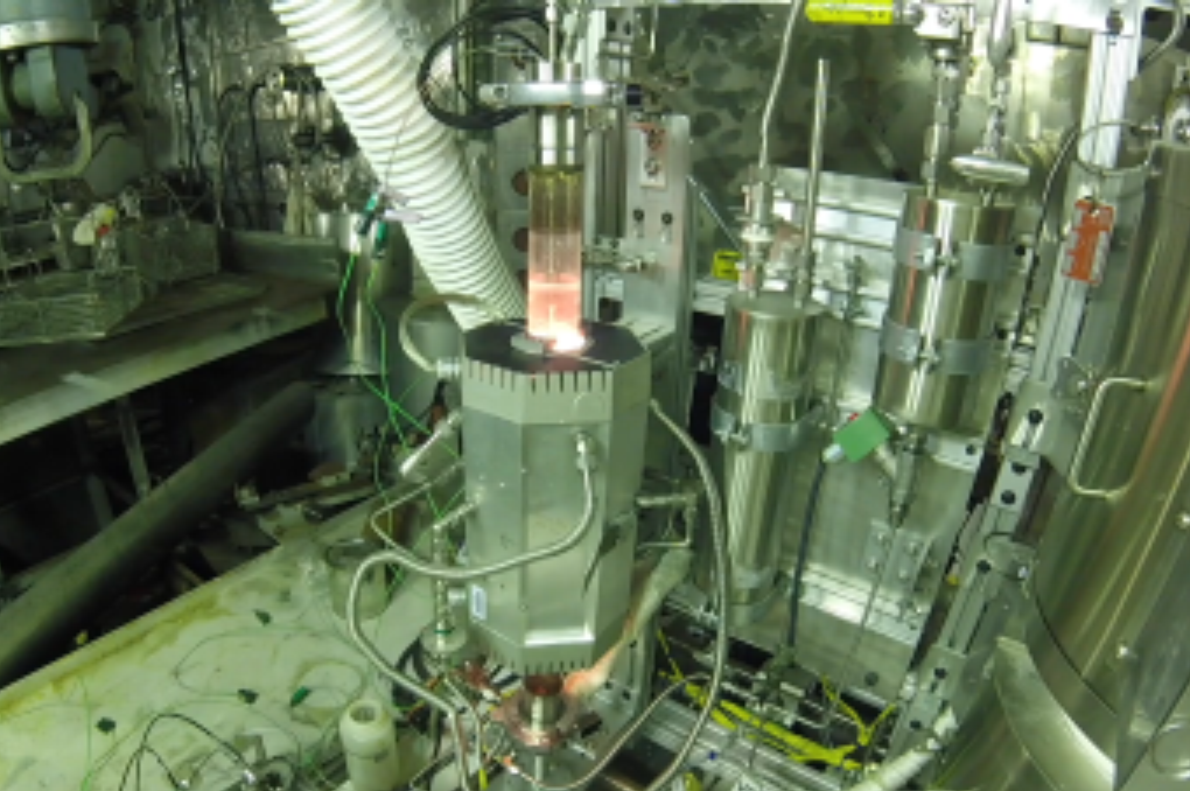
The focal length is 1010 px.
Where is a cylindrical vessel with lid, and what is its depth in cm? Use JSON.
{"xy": [761, 432], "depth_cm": 120.8}
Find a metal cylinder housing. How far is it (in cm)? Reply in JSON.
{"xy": [551, 491], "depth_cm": 97.2}
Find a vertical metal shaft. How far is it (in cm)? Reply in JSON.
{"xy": [813, 180], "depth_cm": 114.1}
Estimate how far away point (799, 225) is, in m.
1.29
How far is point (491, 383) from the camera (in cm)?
94.6
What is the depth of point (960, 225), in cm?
108.1
